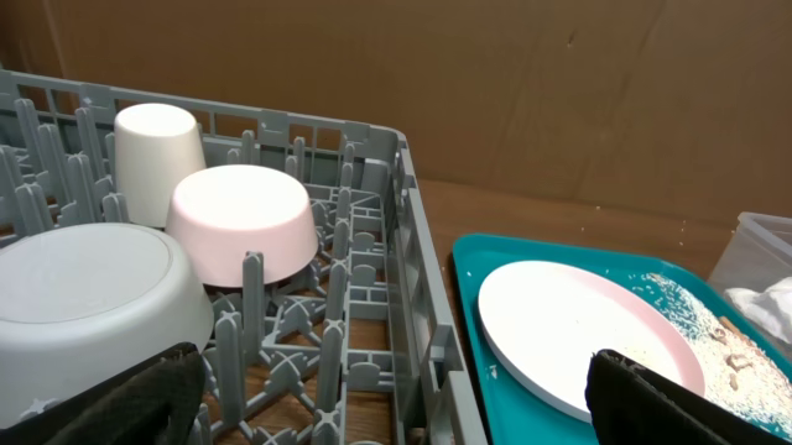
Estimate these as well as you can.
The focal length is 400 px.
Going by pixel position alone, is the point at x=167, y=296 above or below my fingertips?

above

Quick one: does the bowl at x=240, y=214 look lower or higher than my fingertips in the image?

higher

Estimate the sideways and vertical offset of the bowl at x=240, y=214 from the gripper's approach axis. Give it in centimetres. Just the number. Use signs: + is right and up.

[-10.8, -4.6]

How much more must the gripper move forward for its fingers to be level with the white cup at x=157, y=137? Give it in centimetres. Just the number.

22.7

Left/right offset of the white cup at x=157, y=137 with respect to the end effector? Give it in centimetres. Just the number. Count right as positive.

-18.0

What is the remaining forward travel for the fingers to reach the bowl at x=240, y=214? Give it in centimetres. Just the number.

18.3

